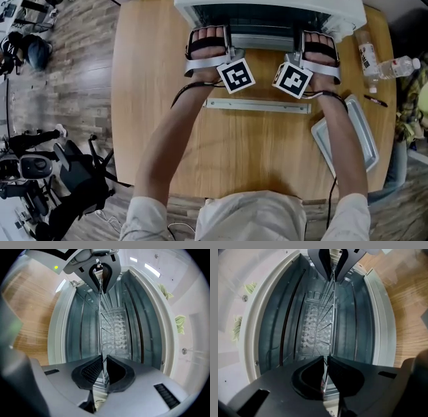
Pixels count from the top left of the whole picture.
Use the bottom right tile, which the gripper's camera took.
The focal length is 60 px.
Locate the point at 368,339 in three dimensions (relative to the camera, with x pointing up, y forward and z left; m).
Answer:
(-0.020, 0.133, -0.122)

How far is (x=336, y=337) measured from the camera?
317 millimetres

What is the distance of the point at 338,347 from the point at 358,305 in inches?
8.39

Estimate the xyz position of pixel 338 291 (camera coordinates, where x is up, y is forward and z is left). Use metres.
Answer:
(0.194, 0.228, -0.073)

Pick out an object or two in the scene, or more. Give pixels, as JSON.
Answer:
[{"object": "wire rack", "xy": [331, 312]}]

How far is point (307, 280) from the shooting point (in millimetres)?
168

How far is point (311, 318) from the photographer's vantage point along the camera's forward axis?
31.0 cm

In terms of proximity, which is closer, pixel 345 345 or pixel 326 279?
pixel 326 279

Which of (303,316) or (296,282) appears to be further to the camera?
(303,316)

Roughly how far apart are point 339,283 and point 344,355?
29.7 cm

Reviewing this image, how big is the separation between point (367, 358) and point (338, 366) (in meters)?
0.114

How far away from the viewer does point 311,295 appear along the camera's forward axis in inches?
10.52

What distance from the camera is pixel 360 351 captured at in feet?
0.514

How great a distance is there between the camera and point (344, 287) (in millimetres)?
194

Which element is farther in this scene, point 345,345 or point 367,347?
point 345,345

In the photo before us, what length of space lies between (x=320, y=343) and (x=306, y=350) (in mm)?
79

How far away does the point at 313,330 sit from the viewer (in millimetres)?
312

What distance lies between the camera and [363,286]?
0.127 meters
